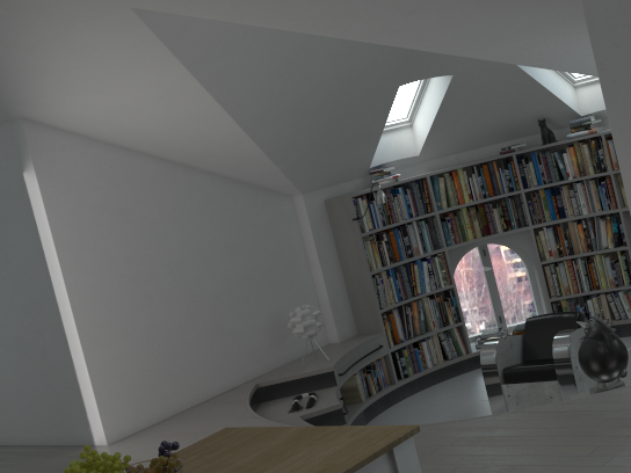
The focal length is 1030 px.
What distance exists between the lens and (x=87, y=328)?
8189 mm

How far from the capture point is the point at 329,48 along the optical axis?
7837 millimetres

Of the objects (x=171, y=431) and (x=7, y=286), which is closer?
(x=171, y=431)

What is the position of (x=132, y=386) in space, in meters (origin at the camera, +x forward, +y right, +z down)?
(8.42, -1.45, 1.20)

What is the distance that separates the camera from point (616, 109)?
5.08 metres

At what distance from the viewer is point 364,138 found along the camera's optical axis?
9687 mm

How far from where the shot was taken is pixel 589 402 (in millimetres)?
5952

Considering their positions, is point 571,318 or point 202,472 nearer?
point 202,472

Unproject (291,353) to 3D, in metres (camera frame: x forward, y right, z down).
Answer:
(9.67, -0.21, 1.08)

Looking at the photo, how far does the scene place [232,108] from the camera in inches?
302

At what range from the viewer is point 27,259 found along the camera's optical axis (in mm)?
8376

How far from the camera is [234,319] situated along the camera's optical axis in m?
9.24

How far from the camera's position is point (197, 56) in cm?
681

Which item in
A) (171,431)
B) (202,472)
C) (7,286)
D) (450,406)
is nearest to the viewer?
(202,472)

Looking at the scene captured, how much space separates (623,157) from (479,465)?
69.9 inches

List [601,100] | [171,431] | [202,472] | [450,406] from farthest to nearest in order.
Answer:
[601,100] > [450,406] > [171,431] > [202,472]

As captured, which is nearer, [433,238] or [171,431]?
[171,431]

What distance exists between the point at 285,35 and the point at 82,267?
2.49 m

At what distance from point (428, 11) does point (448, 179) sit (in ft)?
15.3

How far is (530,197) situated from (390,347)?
219 centimetres

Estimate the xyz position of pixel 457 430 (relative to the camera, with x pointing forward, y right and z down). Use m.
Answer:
(6.11, 0.85, 1.15)

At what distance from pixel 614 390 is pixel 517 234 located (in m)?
4.72

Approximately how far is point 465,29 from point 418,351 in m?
4.80
